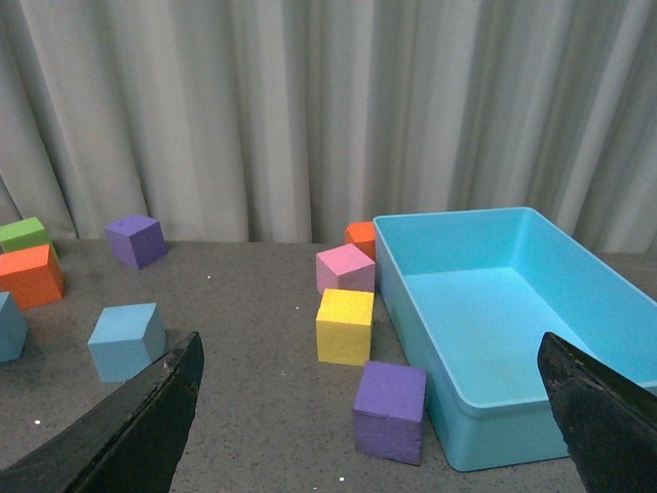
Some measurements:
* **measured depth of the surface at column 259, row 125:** 64 cm
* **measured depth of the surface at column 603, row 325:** 46 cm
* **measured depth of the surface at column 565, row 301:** 52 cm
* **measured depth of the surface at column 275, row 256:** 69 cm
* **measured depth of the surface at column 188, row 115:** 61 cm
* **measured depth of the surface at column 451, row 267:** 63 cm
